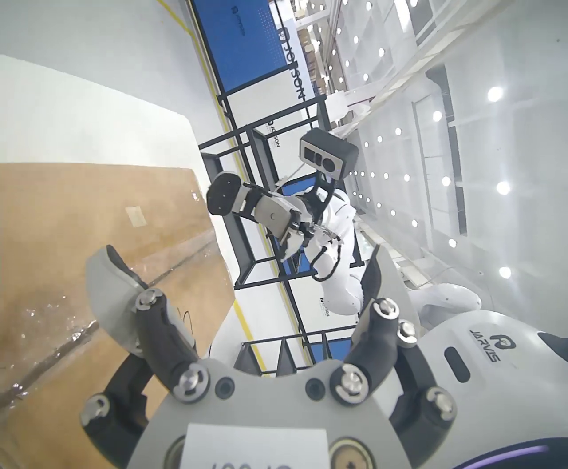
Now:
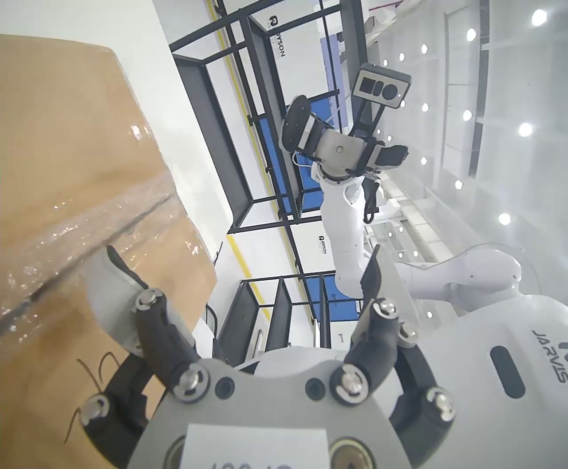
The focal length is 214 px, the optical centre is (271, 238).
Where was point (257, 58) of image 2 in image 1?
[257, 152]
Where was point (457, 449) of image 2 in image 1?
hidden
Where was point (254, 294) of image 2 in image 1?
[256, 358]
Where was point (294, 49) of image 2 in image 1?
[289, 141]
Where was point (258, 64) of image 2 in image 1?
[258, 155]
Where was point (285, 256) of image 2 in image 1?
[289, 319]
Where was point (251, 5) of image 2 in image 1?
[255, 122]
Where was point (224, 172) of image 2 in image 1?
[231, 236]
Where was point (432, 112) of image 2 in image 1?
[414, 181]
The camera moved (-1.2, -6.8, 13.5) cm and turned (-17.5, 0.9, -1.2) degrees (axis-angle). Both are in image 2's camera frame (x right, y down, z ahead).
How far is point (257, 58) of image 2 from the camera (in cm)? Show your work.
Match in image 1: (257, 152)
Lens distortion: too large to triangulate
Estimated depth ~ 68.6 cm
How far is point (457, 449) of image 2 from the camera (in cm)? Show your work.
Match in image 1: hidden, so can't triangulate
Estimated depth ~ 23.9 cm
